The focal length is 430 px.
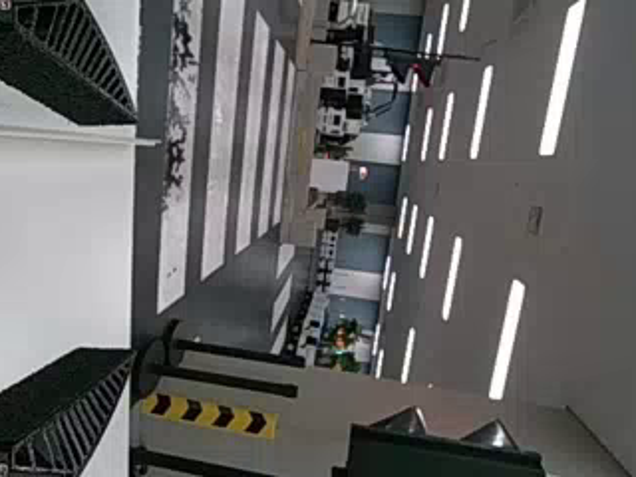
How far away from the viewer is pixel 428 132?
33.695 ft

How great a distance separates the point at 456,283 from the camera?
6.270 m

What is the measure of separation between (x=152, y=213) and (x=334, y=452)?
163.8 cm

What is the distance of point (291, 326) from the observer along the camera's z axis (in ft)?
33.250

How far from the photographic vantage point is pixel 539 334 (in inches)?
141.04

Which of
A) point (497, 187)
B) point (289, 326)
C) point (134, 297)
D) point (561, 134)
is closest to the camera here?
point (134, 297)

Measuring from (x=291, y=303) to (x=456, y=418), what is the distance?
23.149 feet

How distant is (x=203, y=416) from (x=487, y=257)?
12.525ft

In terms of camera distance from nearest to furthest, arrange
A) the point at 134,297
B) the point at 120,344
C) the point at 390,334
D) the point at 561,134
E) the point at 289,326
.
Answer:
the point at 120,344
the point at 134,297
the point at 561,134
the point at 289,326
the point at 390,334

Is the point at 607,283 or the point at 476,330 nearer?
the point at 607,283

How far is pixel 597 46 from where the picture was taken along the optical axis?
331.3 cm

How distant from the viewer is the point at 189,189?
108.55 inches

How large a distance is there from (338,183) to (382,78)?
151.60 inches

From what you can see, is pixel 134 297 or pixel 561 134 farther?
pixel 561 134

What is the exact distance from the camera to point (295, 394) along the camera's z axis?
2357mm

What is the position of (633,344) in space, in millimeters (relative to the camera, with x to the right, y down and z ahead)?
(1752, 594, 2502)

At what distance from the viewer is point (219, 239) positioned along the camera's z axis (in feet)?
11.709

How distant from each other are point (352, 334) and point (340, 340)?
1.156 feet

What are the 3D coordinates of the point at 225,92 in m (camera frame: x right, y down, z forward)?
(-0.701, -1.108, 3.216)

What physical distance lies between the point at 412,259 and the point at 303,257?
2653mm

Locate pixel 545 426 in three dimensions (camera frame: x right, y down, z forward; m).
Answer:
(1.415, 1.174, 2.768)

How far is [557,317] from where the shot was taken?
10.975 feet
